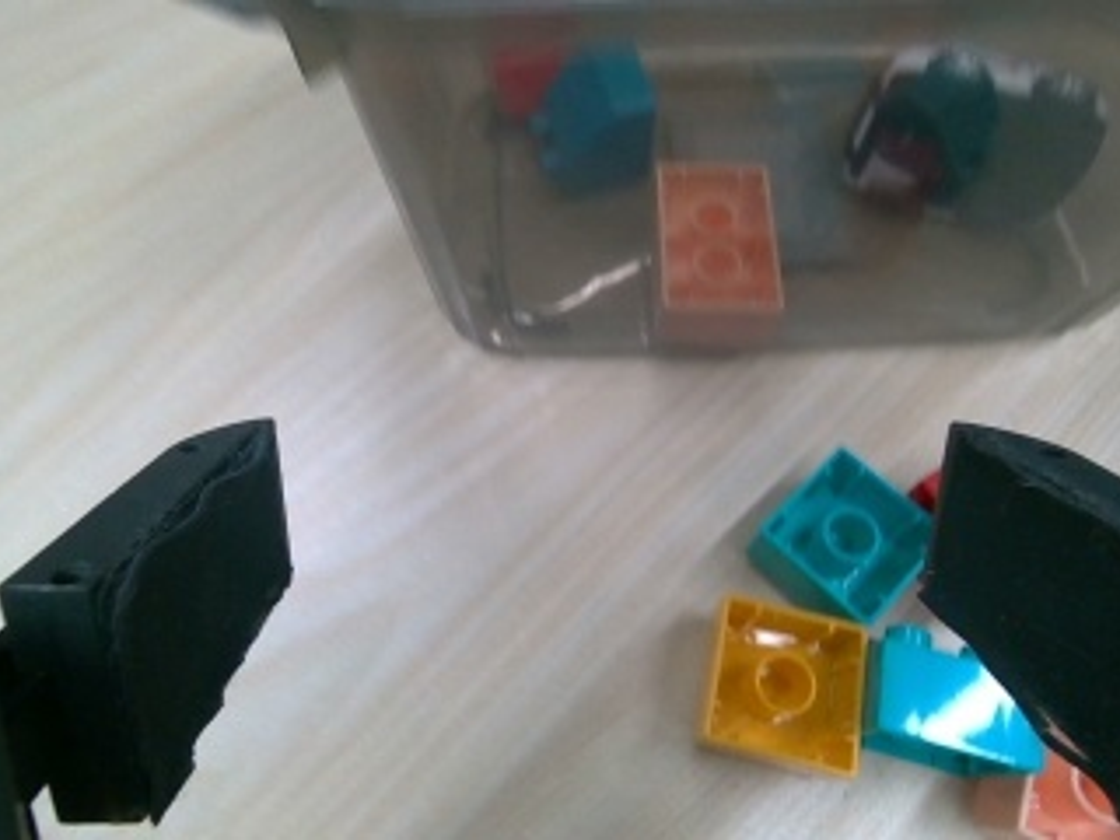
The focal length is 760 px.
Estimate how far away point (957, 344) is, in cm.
22.4
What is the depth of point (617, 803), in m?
0.174
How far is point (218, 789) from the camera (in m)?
0.179
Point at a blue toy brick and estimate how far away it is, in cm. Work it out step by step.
Location: (841, 540)
Opposite edges: (793, 494), (897, 598)
Size in the image = sqrt((897 - 793)^2 + (598 - 494)^2) = 147 px
True size ≈ 3.3 cm
Distance from the camera = focal length * true size / size in the image = 760 * 3.3 / 147 = 17.1 cm
